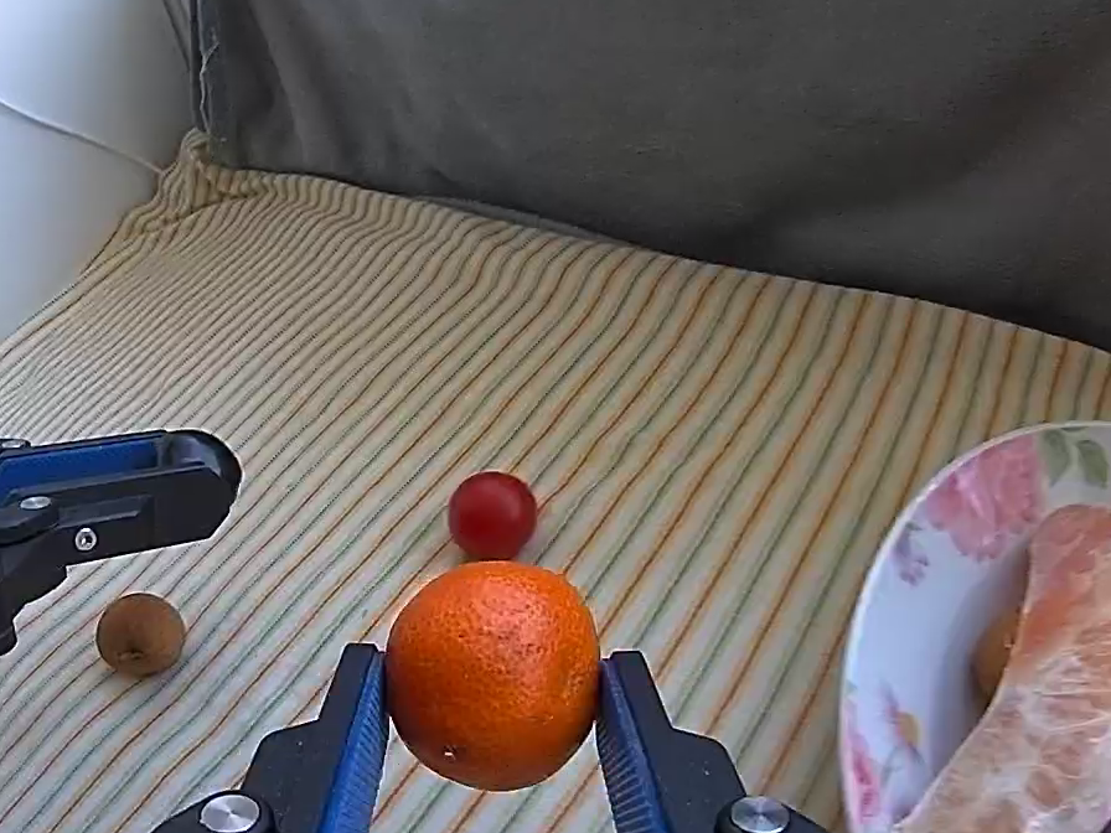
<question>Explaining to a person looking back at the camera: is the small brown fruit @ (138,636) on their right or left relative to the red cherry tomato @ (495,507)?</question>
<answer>right</answer>
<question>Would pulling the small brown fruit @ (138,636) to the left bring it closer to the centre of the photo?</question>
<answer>no</answer>
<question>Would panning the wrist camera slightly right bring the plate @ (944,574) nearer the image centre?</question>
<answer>yes</answer>
